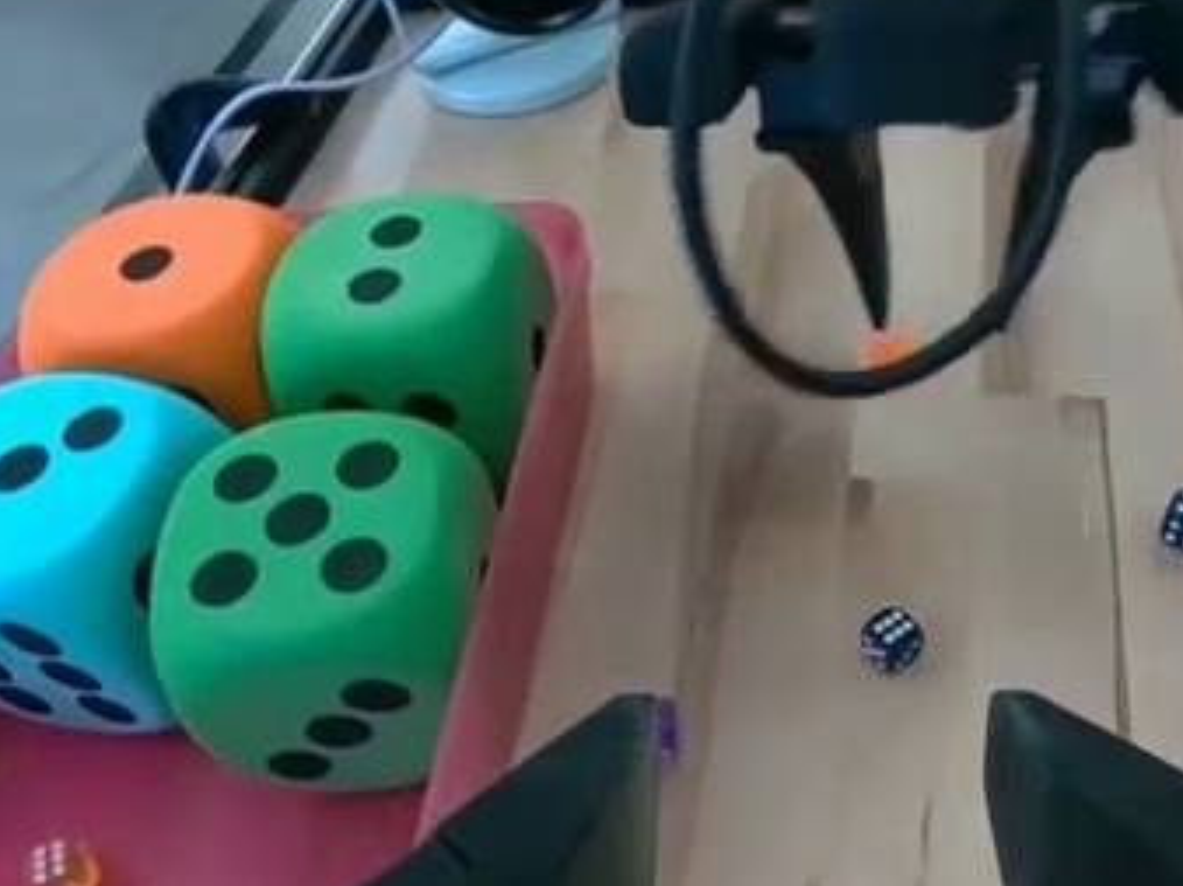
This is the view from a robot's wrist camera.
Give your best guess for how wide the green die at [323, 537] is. approximately 8.1 centimetres
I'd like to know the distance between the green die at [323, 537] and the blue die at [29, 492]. approximately 8.9 centimetres
